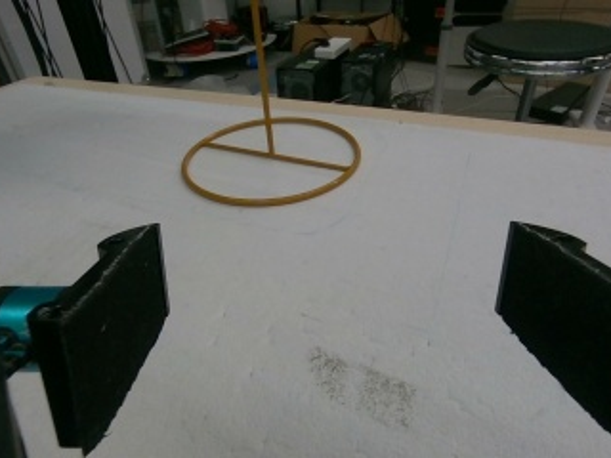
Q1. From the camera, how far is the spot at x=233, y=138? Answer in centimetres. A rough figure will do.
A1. 41 centimetres

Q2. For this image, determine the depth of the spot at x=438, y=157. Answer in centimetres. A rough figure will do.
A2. 35 centimetres

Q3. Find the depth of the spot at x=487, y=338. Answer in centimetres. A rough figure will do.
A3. 21 centimetres

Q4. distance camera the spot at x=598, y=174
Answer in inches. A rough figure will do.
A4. 13 inches

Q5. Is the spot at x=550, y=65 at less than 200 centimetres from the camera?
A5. yes

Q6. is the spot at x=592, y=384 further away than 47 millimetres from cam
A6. yes

